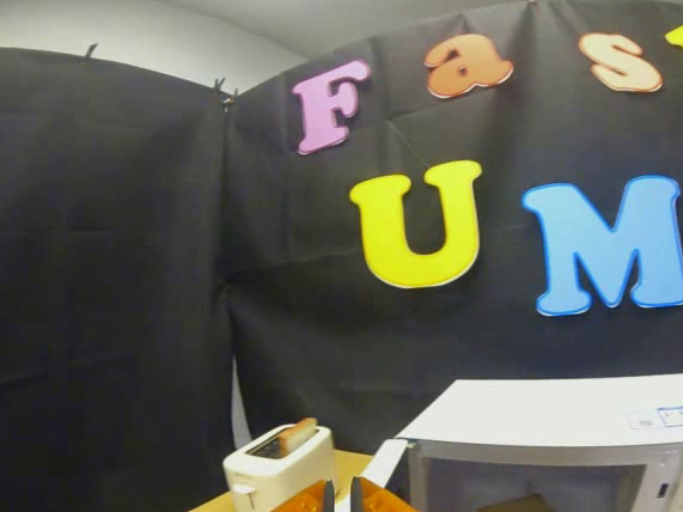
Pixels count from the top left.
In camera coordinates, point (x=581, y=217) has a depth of 69.8 centimeters.
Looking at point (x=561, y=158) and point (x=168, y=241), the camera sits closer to point (x=561, y=158).
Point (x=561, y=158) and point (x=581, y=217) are 15.7 centimeters apart.
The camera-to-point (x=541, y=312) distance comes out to 71.5 centimeters.
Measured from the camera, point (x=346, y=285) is 94.7 centimeters away.
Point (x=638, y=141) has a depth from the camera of 64.2 centimeters.
